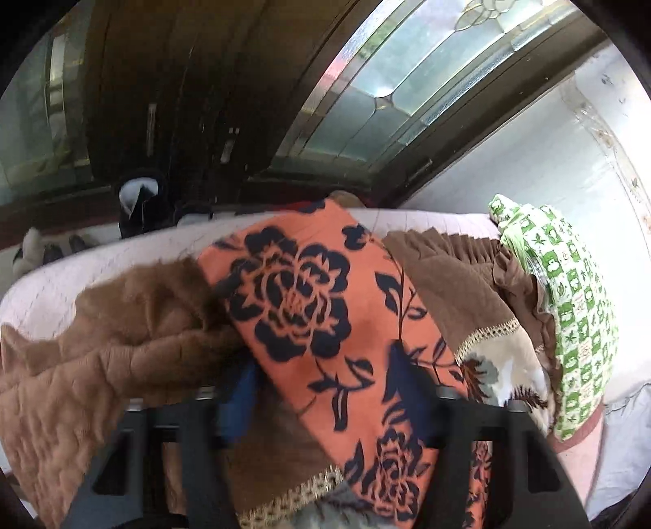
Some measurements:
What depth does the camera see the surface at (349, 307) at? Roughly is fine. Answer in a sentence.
I'd say 132 mm.
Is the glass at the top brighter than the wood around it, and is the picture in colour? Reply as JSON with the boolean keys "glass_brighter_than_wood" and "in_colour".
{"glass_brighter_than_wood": true, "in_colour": true}
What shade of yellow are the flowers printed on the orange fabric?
They aren't yellow; they're dark, nearly black.
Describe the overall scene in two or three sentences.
A pile of fabrics, including brown quilted cloth, an orange piece with dark flowers and a green-and-white patterned item, lies on a pale pink surface. Behind it are dark wooden panels with patterned leaded glass. Black gripper parts reach in from the bottom edge.
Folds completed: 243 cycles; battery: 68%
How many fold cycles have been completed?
243 cycles
